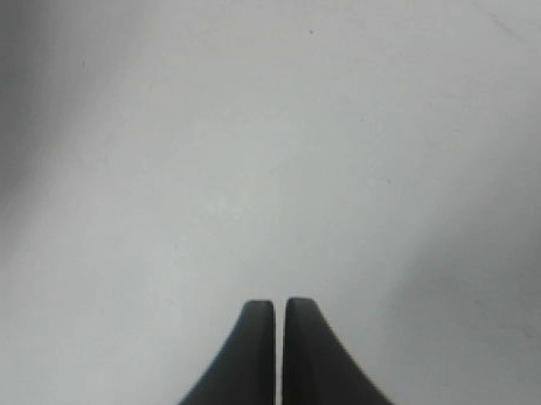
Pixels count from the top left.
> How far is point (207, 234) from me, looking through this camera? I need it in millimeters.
253 mm
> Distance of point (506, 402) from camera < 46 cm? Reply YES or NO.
YES
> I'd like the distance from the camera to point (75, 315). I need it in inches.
10.5 in
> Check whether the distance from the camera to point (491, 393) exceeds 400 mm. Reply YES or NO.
NO
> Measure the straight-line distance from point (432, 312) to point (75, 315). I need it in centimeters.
15.7 cm
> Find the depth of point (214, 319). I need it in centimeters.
25.1 cm
